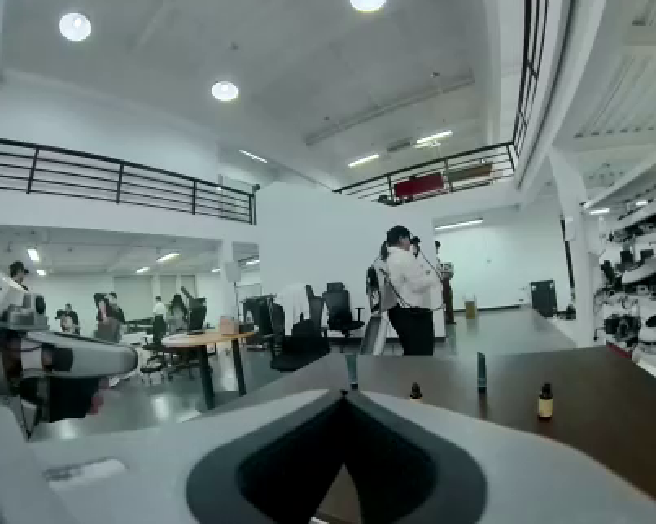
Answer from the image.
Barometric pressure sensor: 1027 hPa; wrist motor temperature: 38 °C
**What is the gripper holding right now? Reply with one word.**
Nothing

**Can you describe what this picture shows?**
A gripper is in front of a dark table with a few small bottles and tubes on it, in a large white room with office chairs, desks, several people and a railed upper level.

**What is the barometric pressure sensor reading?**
The barometric pressure sensor reads 1027 hPa.

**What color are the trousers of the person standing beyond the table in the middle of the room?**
The trousers are black.

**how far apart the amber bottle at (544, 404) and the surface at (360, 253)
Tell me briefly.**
Close to 3.98 metres.

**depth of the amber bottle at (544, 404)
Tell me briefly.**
Around 0.34 metres.

